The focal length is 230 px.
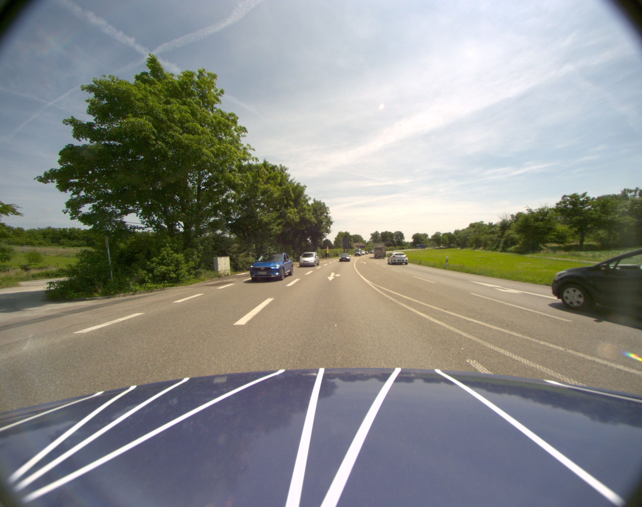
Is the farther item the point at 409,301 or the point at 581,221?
the point at 581,221

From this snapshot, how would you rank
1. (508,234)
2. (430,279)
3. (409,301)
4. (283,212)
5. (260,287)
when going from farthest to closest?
(508,234)
(283,212)
(430,279)
(260,287)
(409,301)

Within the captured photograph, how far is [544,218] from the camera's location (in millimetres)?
44360

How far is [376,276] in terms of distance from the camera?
48.5 feet

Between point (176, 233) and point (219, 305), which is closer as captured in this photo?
point (219, 305)

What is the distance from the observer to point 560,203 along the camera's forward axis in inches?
2518

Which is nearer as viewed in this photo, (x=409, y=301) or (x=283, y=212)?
(x=409, y=301)

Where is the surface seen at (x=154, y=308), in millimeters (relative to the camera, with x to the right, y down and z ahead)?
(-5717, 1772, 7690)

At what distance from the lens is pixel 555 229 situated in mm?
42662

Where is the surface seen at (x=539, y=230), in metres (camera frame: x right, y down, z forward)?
(41.36, -4.94, 42.96)

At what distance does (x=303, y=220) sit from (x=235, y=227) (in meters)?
11.7

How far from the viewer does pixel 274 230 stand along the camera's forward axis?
23736 millimetres

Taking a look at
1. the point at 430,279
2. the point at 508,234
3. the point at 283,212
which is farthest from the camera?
the point at 508,234

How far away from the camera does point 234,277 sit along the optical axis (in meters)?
15.8

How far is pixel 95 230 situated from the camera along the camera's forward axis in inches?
436

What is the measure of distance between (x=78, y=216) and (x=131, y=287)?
4.46 m

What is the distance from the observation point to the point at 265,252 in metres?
22.6

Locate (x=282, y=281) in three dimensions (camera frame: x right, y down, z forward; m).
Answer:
(-2.30, 1.47, 13.15)

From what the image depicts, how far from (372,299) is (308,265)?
1752 cm

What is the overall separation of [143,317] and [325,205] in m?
44.7

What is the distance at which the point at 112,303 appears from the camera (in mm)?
9414

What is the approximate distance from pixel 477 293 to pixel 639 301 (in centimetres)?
427

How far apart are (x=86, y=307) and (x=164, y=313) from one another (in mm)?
4672
